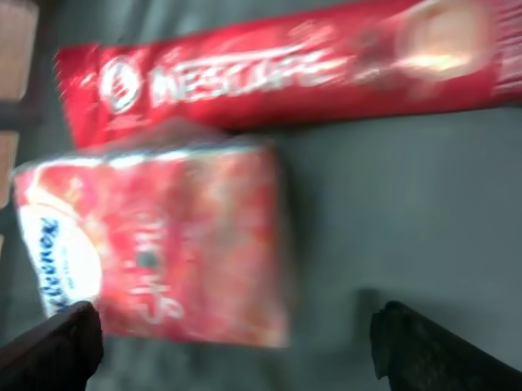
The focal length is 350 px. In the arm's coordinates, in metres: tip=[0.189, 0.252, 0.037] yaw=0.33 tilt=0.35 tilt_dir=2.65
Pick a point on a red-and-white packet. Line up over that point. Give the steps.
Red-and-white packet: pixel (147, 210)
Spot straight below the gripper: (237, 320)
Offset right in the image ≈ -0.022 m
Offset up in the image ≈ 0.031 m
Image right, in the arm's axes = (cos(yaw), sin(yaw)) = (cos(0.33), sin(0.33)) = (0.946, 0.324)
Image up, in the arm's axes = (-sin(yaw), cos(yaw)) = (-0.324, 0.946)
Move = offset right × image right + offset up × image up = -0.022 × (0.946, 0.324) + 0.031 × (-0.324, 0.946) = (-0.031, 0.022) m
Goal = tip + move = (0.189, 0.252) + (-0.031, 0.022) = (0.158, 0.274) m
Length of the move = √((-0.031)² + 0.022²) = 0.038 m
Lined up before moving (within 0.02 m)? 0.038 ≥ 0.02, so no
